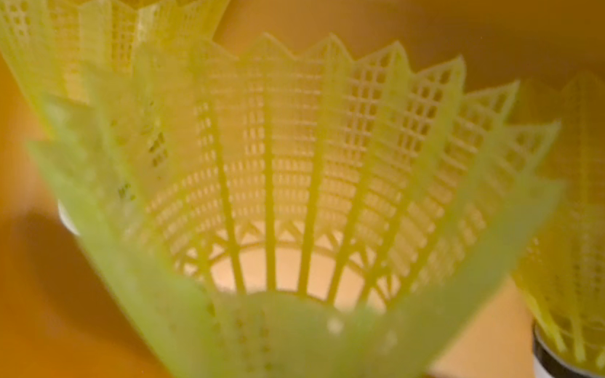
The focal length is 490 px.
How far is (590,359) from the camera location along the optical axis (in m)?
0.13

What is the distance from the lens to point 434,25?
140mm

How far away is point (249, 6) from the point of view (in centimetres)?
14.4

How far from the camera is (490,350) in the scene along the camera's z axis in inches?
6.30

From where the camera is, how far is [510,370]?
6.32 inches

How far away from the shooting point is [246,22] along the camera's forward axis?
0.14 m

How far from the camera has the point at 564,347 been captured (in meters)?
0.13

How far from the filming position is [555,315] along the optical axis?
13.2 centimetres
